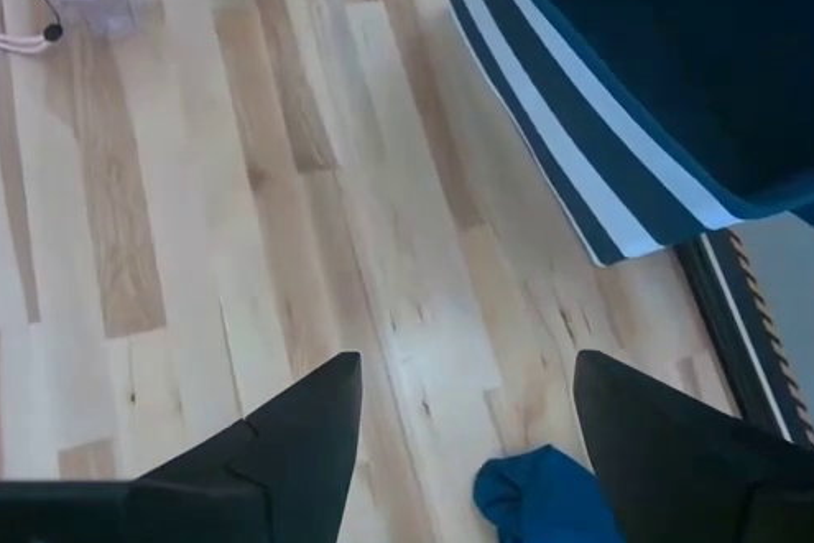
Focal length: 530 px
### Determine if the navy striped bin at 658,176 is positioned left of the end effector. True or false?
false

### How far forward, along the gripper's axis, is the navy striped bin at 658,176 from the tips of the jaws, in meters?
0.224 meters

